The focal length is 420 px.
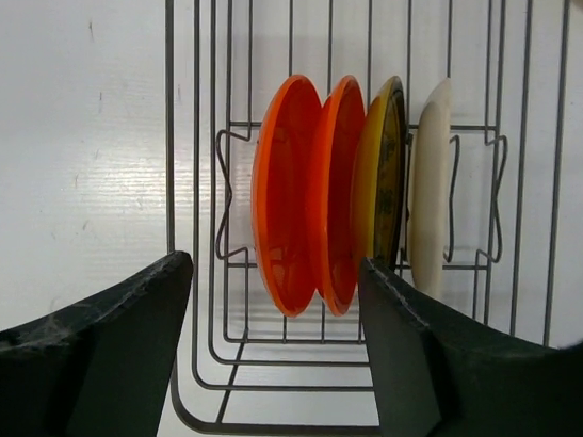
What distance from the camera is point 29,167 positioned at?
13.12 inches

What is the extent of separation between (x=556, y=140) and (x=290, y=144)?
0.259m

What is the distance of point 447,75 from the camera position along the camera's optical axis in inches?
13.28

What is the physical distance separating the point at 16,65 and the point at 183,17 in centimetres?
13.8

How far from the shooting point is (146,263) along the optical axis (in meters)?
0.342

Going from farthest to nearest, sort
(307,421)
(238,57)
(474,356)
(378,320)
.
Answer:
1. (307,421)
2. (238,57)
3. (378,320)
4. (474,356)

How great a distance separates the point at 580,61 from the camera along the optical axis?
0.340 meters

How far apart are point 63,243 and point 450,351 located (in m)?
0.345

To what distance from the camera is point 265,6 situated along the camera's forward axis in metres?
0.329

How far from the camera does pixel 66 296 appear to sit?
0.342 m

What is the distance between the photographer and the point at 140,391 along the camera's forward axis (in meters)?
0.104

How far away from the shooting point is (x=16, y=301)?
0.341 m

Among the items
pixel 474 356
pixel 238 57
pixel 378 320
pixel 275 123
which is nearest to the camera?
pixel 474 356

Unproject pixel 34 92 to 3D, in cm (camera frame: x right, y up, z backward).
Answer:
(-20.5, 10.1, -32.9)

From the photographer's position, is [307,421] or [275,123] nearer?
[275,123]

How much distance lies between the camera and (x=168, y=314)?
5.04 inches

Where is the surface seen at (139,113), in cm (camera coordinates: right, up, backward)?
(-12.2, 8.4, -33.3)

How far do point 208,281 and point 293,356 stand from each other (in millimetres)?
95

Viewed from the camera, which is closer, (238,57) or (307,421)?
(238,57)

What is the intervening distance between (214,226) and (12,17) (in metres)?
0.229

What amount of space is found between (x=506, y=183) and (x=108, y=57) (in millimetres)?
339

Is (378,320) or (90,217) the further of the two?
(90,217)

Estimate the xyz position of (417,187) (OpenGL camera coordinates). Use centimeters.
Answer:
(6.4, 1.6, -21.2)
